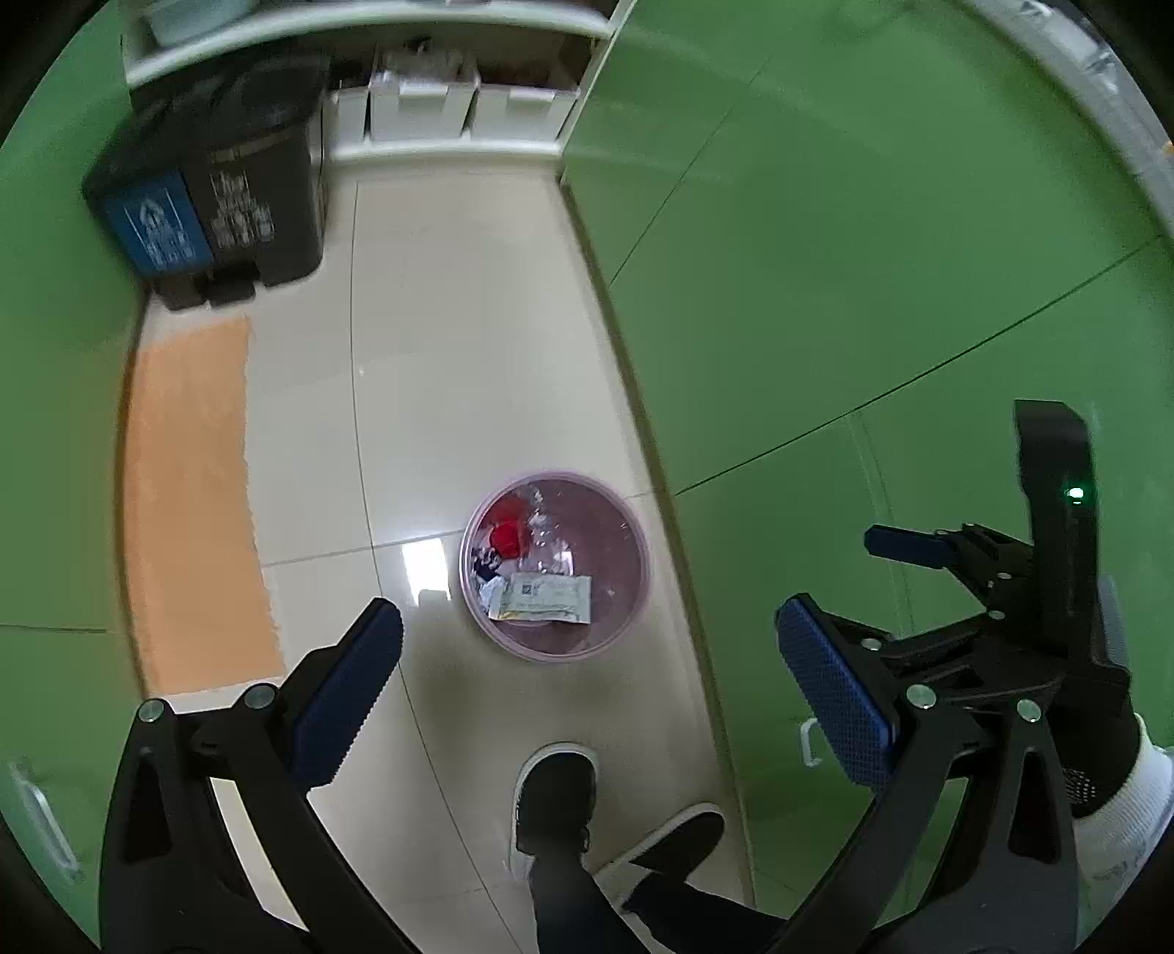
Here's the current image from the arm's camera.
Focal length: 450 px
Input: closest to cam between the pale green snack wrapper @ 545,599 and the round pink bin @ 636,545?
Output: round pink bin
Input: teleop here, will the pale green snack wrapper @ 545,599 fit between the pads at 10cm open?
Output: yep
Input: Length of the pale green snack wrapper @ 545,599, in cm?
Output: 14.0
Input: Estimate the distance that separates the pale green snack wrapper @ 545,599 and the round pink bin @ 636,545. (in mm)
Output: 173
